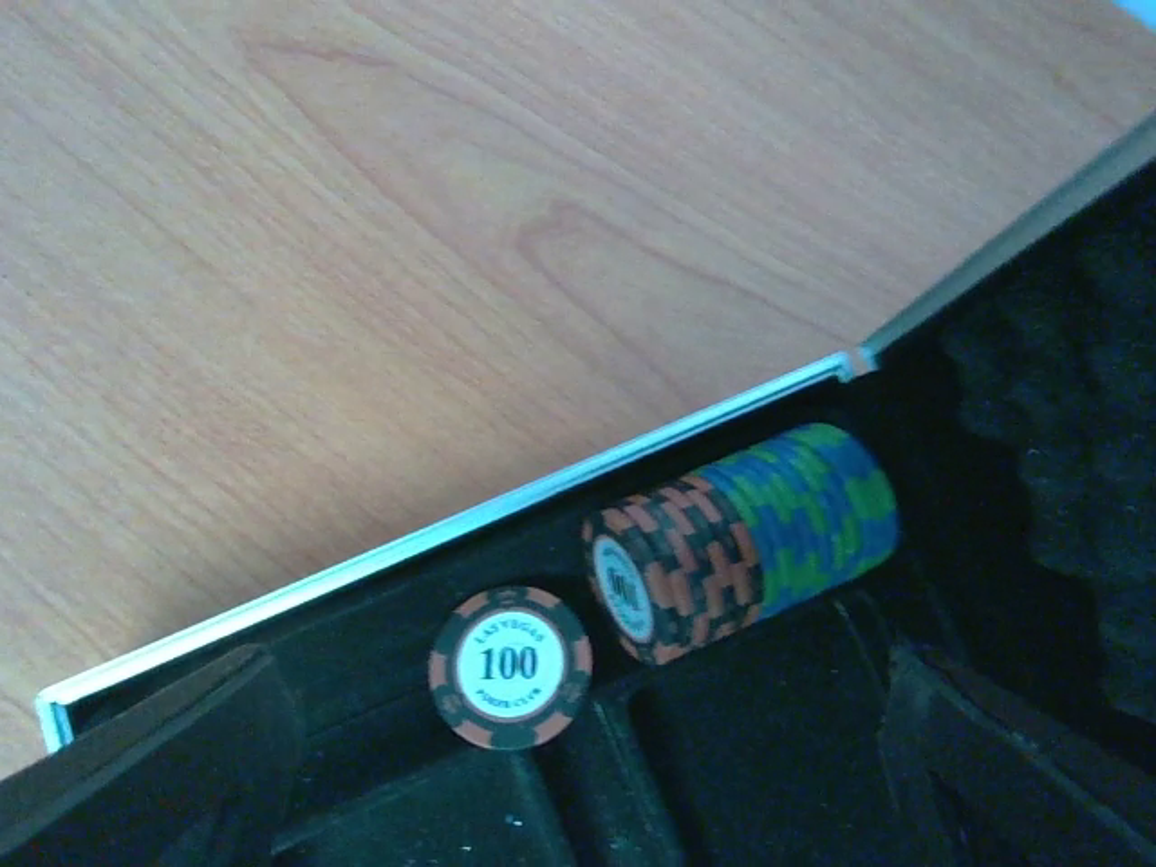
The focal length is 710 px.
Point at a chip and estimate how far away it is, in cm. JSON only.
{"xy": [512, 658], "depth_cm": 17.5}
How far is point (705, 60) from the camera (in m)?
0.234
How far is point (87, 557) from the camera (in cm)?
18.8
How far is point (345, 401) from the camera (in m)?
0.202
